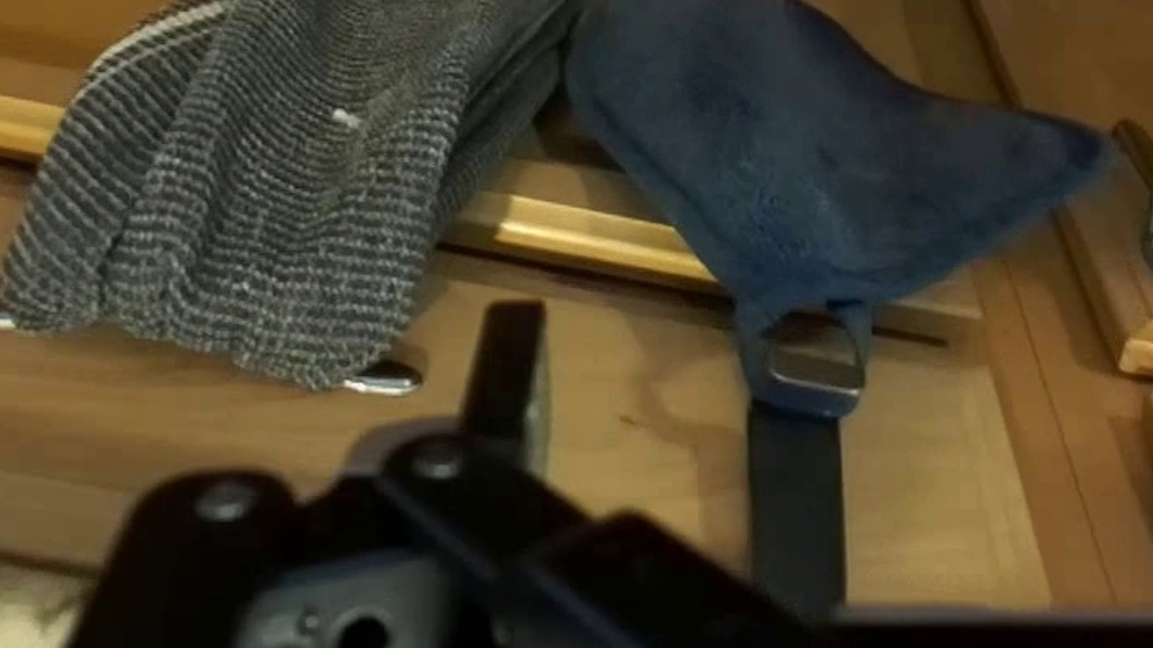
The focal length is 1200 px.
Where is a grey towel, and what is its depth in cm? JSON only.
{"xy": [293, 121], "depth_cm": 35.9}
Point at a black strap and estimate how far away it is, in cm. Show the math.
Location: (795, 441)
Endpoints: (750, 511), (843, 509)
Apparent span = sqrt((843 - 750)**2 + (511 - 509)**2) = 93 px
Actual span ~ 2.3 cm
Distance = focal length * actual span / apparent span = 1200 * 2.3 / 93 = 29.7 cm
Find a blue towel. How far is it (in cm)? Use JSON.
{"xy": [838, 184], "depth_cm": 37.1}
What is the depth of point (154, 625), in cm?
9.1
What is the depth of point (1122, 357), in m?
0.397
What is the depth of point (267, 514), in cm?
10.5
